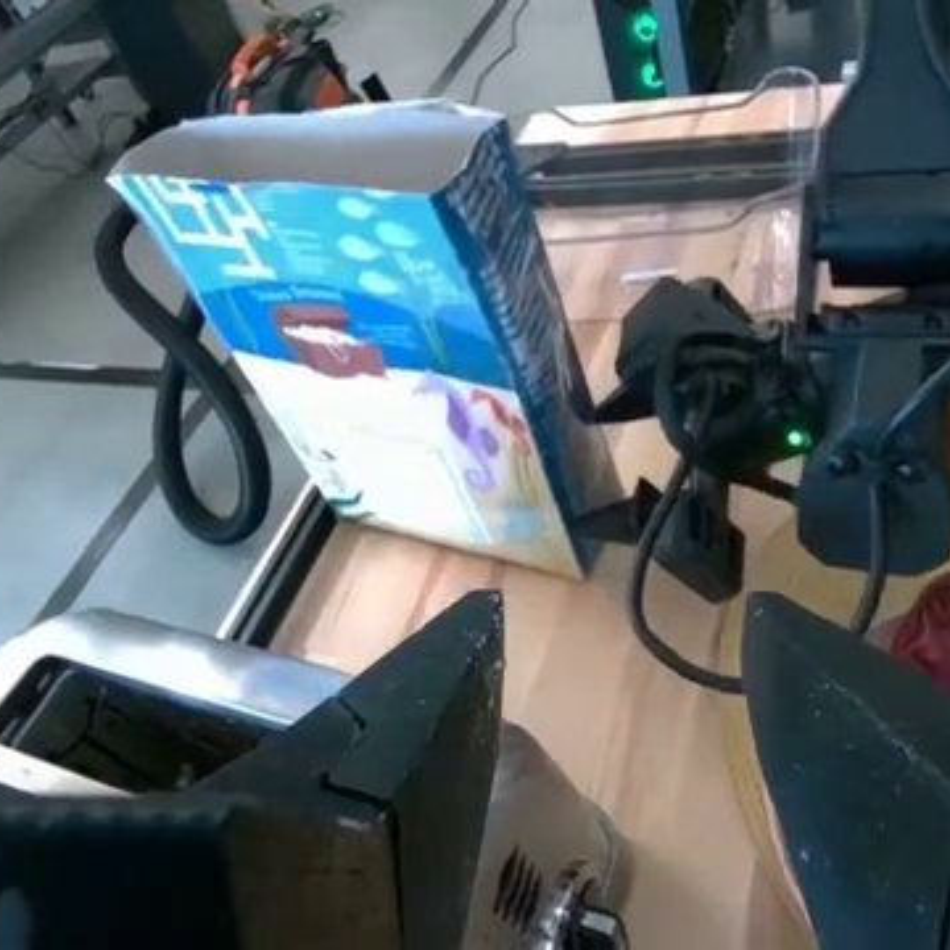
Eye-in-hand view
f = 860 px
### If I wanted my jaws lined up with the blue cereal box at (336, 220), how far would I slide sideways? Roughly is fine.
11 cm left

### How far ahead of the fingertips, in the direction they point, is the blue cereal box? Roughly is fine.
about 29 cm

### camera view, up or down, to get the fingers pointed at the blue cereal box
up

